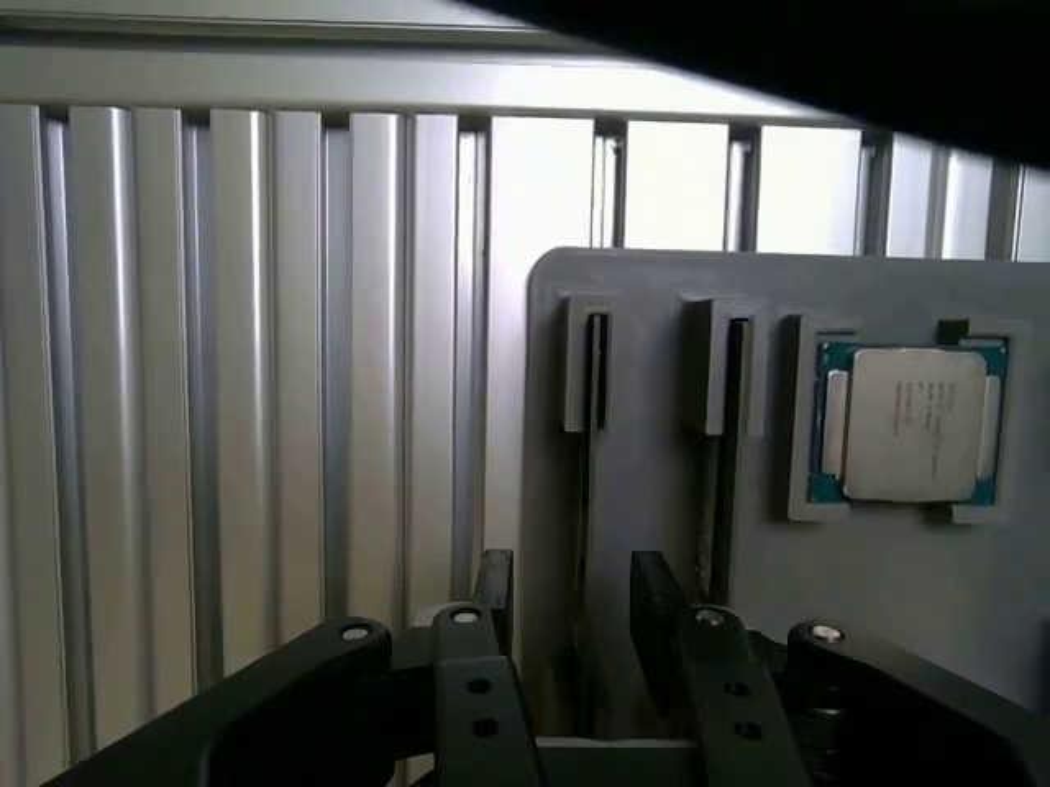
**Question:** Given that the grey parts holder at pixel (x=698, y=450) won't move, must the square processor go left or right to reach it?
A: right
B: left
**Answer:** B

**Question:** Is the square processor more than 90 millimeters wide?
A: Yes
B: No
**Answer:** B

